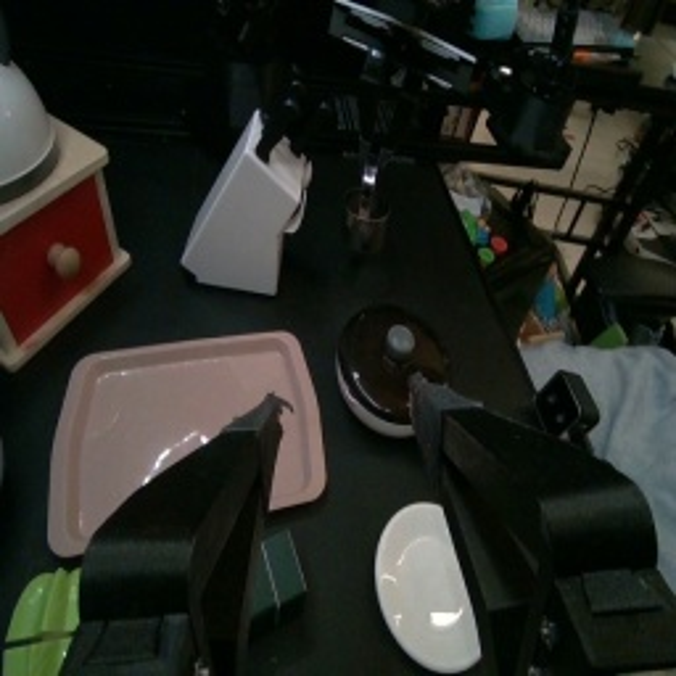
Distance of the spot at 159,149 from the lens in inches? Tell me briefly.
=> Close to 25.0 in.
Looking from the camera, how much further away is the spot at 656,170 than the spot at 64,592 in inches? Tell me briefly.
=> It's 24.0 in farther away.
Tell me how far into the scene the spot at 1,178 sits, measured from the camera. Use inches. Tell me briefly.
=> Its depth is about 13.4 in.
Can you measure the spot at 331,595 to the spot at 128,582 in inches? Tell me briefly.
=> The distance is about 11.6 in.
